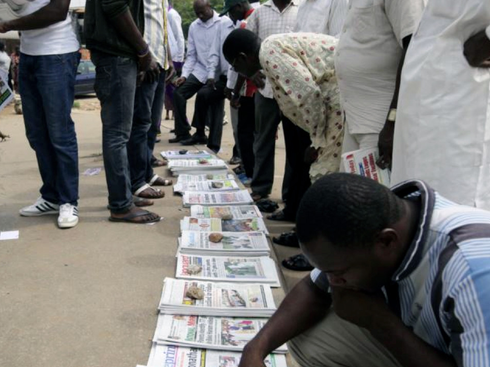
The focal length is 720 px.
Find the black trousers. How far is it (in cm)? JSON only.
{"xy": [295, 165], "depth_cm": 282.2}
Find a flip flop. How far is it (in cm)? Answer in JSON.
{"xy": [136, 216], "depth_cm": 293.1}
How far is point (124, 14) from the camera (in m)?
2.655
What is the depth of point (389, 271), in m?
1.309
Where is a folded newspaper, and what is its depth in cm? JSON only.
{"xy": [214, 362], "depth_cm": 176.2}
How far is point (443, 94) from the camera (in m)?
1.687
